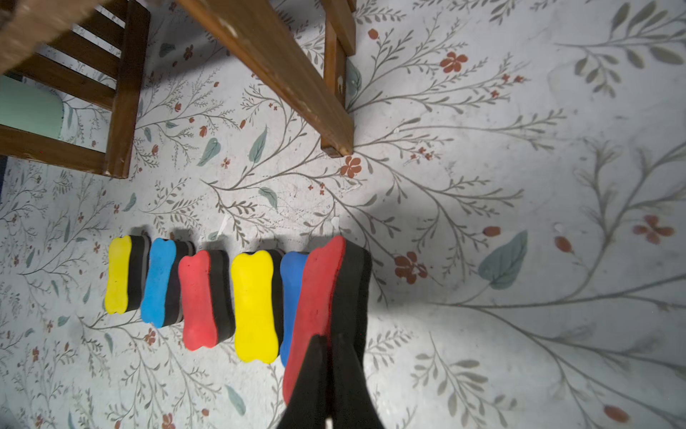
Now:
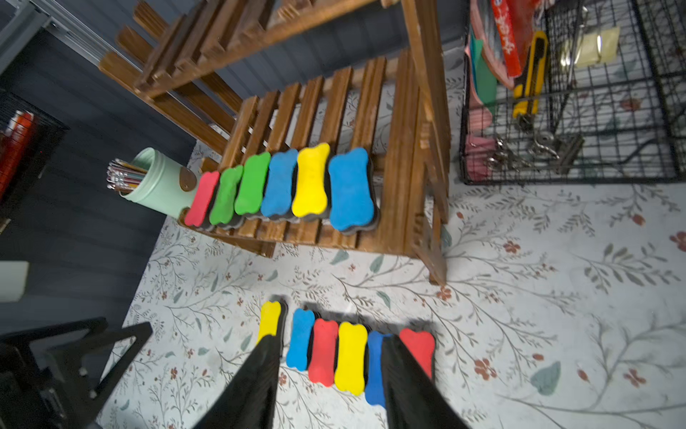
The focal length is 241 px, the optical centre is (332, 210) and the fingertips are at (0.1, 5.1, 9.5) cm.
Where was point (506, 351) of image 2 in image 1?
[443, 233]
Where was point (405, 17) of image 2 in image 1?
out of view
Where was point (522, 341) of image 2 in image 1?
[468, 212]
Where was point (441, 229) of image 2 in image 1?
[342, 67]
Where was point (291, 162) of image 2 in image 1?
out of view
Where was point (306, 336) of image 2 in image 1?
[165, 278]
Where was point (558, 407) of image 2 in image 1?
[520, 302]
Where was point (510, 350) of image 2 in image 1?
[448, 231]
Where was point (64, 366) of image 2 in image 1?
out of view
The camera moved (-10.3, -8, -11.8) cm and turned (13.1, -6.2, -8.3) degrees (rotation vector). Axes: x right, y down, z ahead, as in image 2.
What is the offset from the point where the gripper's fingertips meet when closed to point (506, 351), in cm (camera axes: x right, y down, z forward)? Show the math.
Same point in image 1: (443, 233)
Lens distortion: small, but non-square pixels can throw off triangulation
Estimated depth ≈ 25.0 cm
Right of the camera ≈ 18.2 cm
Down from the camera ≈ 13.7 cm
Offset = (right, down, depth) - fingertips = (18.2, 13.7, 25.0) - (0.1, 5.1, 9.5) = (18.1, 8.6, 15.5) cm
If I closed now, would that point be between the fingertips? no
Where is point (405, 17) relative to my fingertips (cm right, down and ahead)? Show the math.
Same point in image 1: out of view, so can't triangulate
Estimated depth ≈ 14.4 cm
Right of the camera ≈ 4.4 cm
Down from the camera ≈ -10.8 cm
Offset = (right, down, depth) - fingertips = (4.4, -10.8, 14.4) - (0.1, 5.1, 9.5) = (4.3, -15.9, 4.9) cm
If I closed now, would that point be between the fingertips? no
